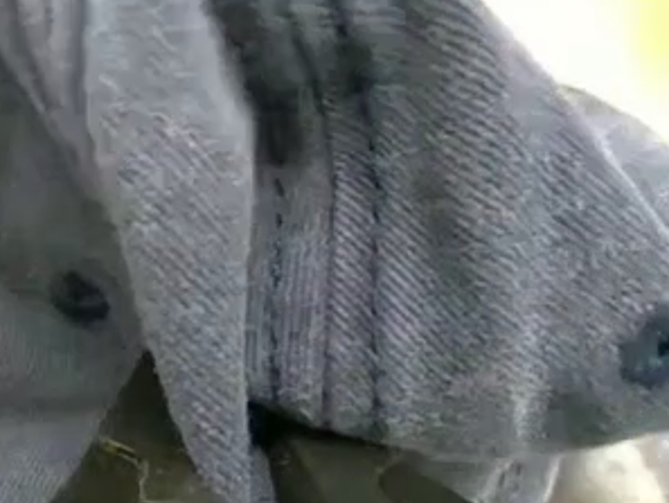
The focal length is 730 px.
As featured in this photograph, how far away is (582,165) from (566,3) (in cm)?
13.6

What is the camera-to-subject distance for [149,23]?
0.073m

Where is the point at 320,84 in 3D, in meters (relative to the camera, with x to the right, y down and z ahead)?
(-0.002, -0.018, 0.080)

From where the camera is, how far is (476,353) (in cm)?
8.2

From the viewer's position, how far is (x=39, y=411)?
0.106 m

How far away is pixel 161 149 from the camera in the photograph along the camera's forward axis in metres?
0.072

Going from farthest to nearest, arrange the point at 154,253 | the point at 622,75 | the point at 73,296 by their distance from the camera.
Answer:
the point at 622,75
the point at 73,296
the point at 154,253

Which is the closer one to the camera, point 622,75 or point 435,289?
point 435,289

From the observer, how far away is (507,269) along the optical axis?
8.2 cm

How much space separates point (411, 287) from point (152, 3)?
1.59 inches

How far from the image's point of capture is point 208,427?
7.2 centimetres

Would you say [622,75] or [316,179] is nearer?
[316,179]

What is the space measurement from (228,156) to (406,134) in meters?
0.019

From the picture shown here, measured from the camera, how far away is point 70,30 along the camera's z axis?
0.241 ft

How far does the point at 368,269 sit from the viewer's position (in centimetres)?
8.2

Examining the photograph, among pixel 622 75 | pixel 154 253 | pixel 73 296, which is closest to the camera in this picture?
pixel 154 253

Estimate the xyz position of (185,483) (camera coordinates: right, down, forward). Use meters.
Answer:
(-0.013, 0.021, 0.064)

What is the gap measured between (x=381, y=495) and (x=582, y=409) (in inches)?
1.22

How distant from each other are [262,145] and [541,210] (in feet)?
0.101

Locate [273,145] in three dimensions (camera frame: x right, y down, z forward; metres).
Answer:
(-0.007, -0.012, 0.083)

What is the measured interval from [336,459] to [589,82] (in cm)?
16.7

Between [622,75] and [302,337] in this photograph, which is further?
[622,75]

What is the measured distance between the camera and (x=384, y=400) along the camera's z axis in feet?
0.264
